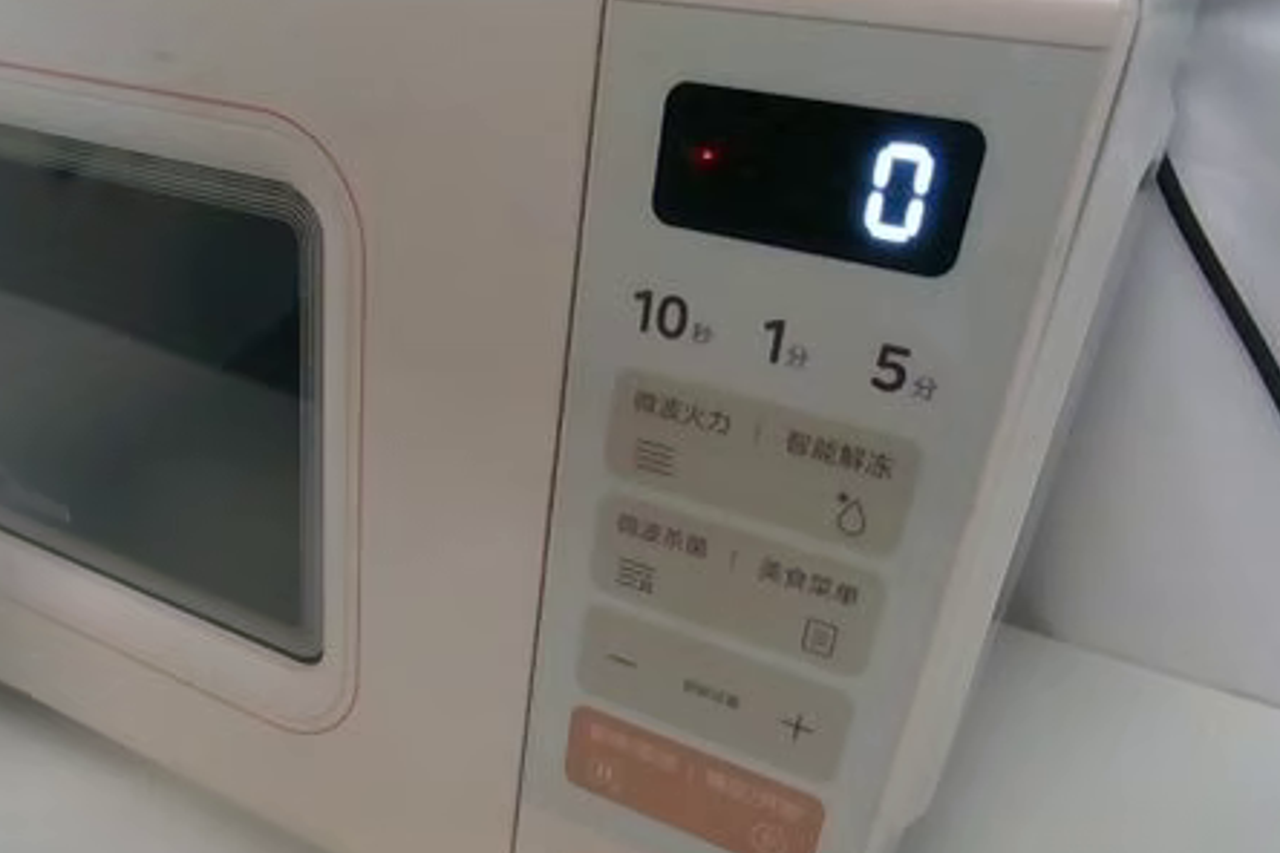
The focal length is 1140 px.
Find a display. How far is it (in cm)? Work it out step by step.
Pixel: (849, 182)
Edge pixels: (660, 145), (969, 203)
Apparent size = sqrt((969 - 660)**2 + (203 - 145)**2) = 314 px
Physical size ~ 5.2 cm
Depth = focal length * physical size / apparent size = 1140 * 5.2 / 314 = 18.9 cm
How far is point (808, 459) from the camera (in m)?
0.205
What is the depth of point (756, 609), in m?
0.223
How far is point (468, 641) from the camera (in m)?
0.266
